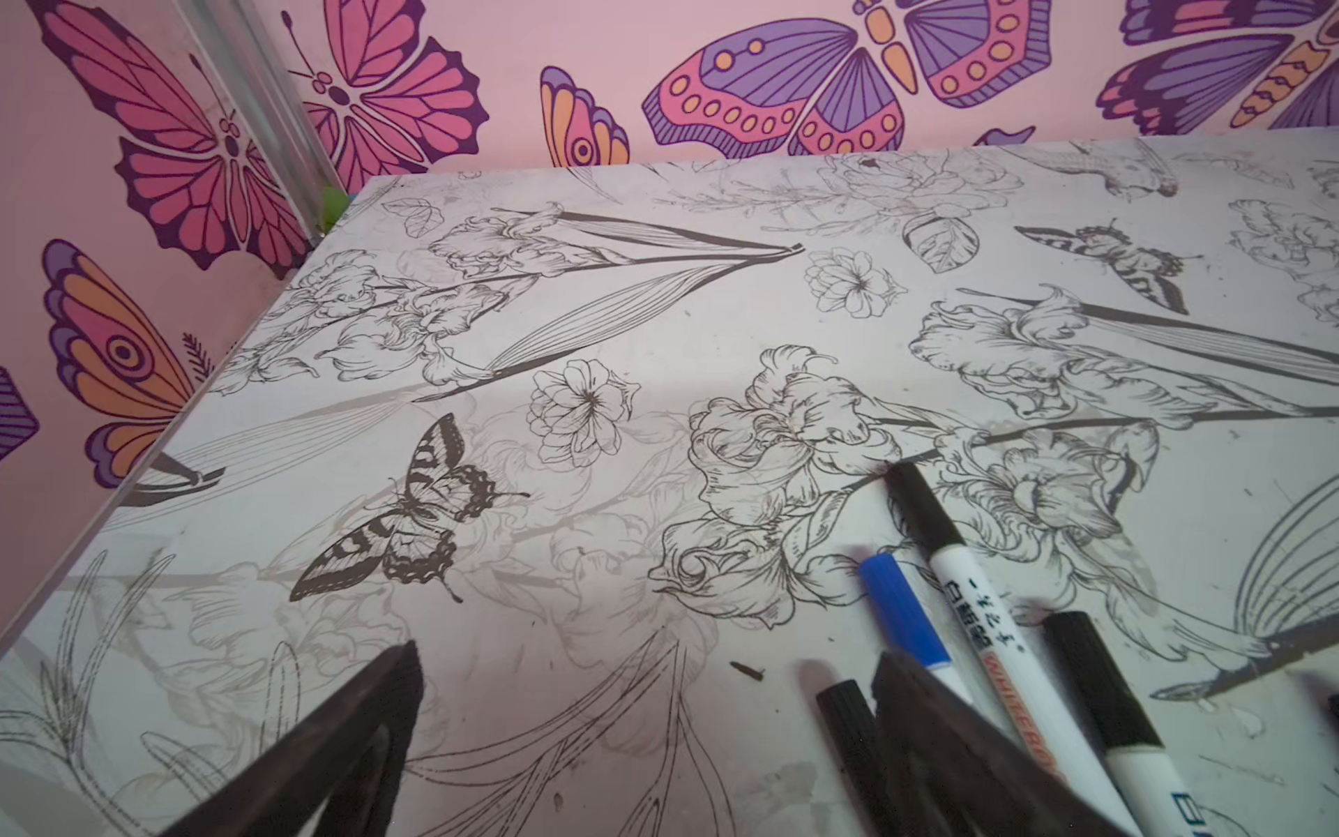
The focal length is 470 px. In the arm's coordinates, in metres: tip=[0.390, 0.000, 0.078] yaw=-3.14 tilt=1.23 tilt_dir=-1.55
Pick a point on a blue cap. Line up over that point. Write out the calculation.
Blue cap: at (904, 620)
Spot straight below the gripper: (651, 752)
Offset right in the picture ≈ 0.082 m
Offset up in the picture ≈ 0.030 m
Picture right, in the arm's axes = (cos(yaw), sin(yaw)) = (cos(-3.14), sin(-3.14)) = (-1.000, -0.002)
Picture up, in the arm's axes = (-sin(yaw), cos(yaw)) = (0.002, -1.000)
Move = offset right × picture right + offset up × picture up = 0.082 × (-1.000, -0.002) + 0.030 × (0.002, -1.000) = (-0.082, -0.030) m
New position = tip + move = (0.390, 0.000) + (-0.082, -0.030) = (0.308, -0.030) m
Distance to move = √((-0.082)² + (-0.030)²) = 0.087 m
Already lined up (within 0.02 m)? 0.087 ≥ 0.02, so no
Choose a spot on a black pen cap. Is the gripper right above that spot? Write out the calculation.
Black pen cap: at (1123, 725)
Spot straight below the gripper: (651, 752)
Offset right in the picture ≈ 0.135 m
Offset up in the picture ≈ 0.003 m
Picture right, in the arm's axes = (cos(yaw), sin(yaw)) = (cos(-3.14), sin(-3.14)) = (-1.000, -0.002)
Picture up, in the arm's axes = (-sin(yaw), cos(yaw)) = (0.002, -1.000)
Move = offset right × picture right + offset up × picture up = 0.135 × (-1.000, -0.002) + 0.003 × (0.002, -1.000) = (-0.135, -0.003) m
New position = tip + move = (0.390, 0.000) + (-0.135, -0.003) = (0.255, -0.003) m
Distance to move = √((-0.135)² + (-0.003)²) = 0.135 m
Lined up (within 0.02 m)? 0.135 ≥ 0.02, so no
